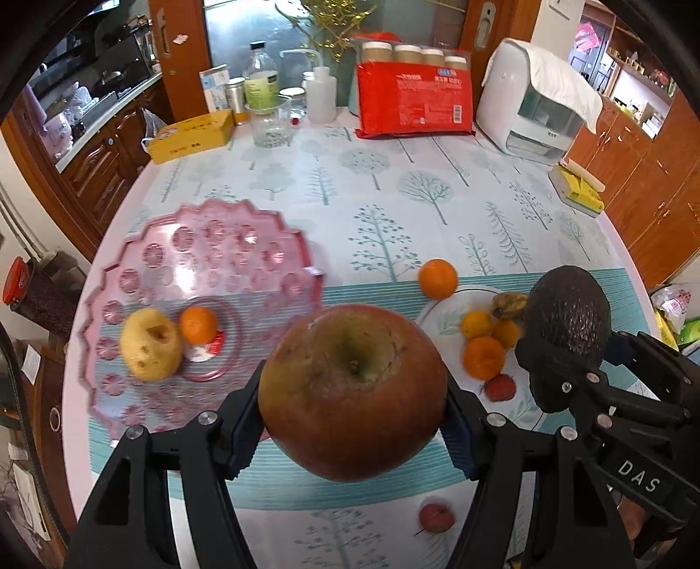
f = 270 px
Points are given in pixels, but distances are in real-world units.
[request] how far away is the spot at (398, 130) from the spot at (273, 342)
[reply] 44.2 centimeters
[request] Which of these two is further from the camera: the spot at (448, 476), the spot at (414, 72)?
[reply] the spot at (414, 72)
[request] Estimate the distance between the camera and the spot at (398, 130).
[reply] 43.6 centimeters
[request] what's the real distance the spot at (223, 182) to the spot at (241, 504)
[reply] 44.2 centimeters
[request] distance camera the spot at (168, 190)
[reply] 37.2 centimeters
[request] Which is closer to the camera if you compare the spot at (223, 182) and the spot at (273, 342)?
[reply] the spot at (273, 342)
